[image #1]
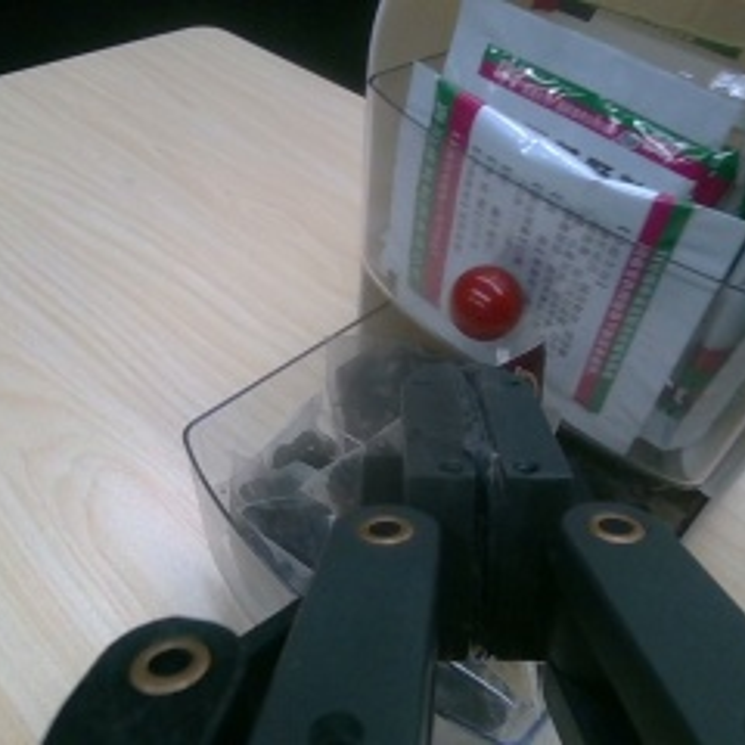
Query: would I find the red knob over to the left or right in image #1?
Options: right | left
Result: right
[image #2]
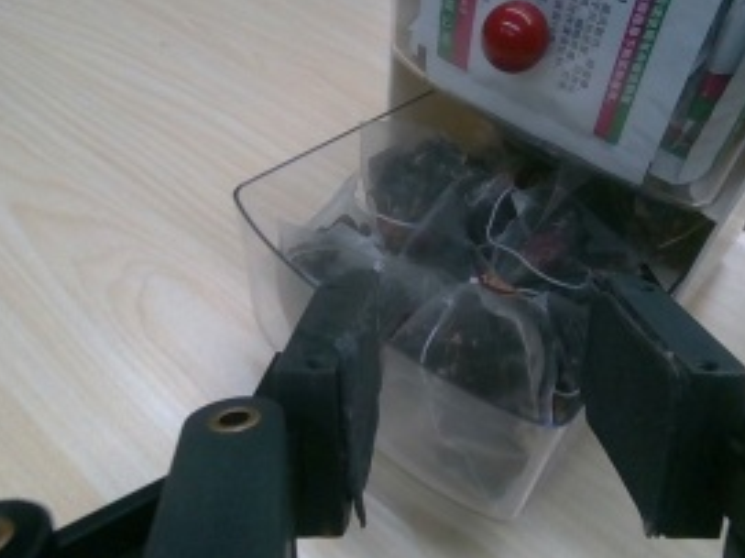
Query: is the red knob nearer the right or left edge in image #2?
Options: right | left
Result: right
